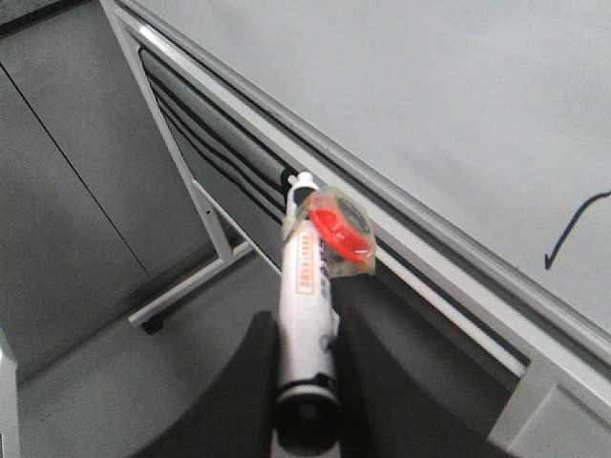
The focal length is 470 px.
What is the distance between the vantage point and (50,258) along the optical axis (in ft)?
3.29

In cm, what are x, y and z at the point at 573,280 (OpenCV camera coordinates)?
(14.1, 3.3, 25.2)

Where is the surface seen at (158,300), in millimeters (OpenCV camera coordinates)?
(-383, 207, 1196)

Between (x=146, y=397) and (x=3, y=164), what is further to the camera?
(x=146, y=397)

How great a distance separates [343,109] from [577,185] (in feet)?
0.56

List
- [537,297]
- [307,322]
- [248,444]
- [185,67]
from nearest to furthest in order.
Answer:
1. [248,444]
2. [307,322]
3. [537,297]
4. [185,67]

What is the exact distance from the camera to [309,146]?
452 mm

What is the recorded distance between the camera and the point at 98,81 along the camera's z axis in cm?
83.5

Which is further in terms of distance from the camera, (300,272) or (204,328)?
(204,328)

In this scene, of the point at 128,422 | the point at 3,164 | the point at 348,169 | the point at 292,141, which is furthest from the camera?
the point at 128,422

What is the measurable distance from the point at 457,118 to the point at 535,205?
6.1 centimetres

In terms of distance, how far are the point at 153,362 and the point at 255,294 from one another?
0.30 metres

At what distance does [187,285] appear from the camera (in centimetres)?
122.3

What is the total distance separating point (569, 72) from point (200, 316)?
1.17m

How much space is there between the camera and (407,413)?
0.07 m

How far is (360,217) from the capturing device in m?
0.16

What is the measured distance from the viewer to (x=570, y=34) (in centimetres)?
18.2

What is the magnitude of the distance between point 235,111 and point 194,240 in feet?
2.44

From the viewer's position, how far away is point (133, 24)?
2.212 ft

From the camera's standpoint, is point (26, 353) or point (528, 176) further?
point (26, 353)

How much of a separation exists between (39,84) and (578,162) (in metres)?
0.84

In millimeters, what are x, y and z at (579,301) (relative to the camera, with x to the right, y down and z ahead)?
(147, 45, 256)

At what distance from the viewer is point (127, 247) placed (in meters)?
1.10
